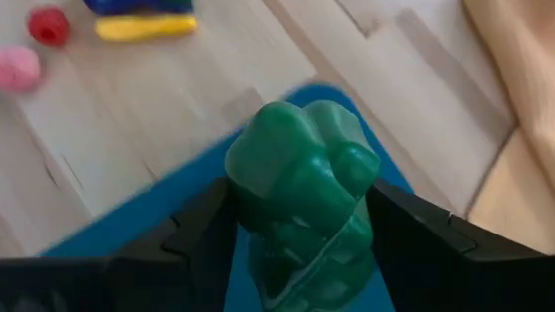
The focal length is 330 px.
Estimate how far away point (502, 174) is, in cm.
22.1
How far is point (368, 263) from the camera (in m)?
0.085
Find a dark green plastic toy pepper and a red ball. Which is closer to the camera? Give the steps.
Dark green plastic toy pepper: at (303, 162), depth ~ 7.7 cm
Red ball: at (50, 27), depth ~ 20.7 cm
Comparison: 7.7 < 20.7
Closer to the camera: dark green plastic toy pepper
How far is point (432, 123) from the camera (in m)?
0.226
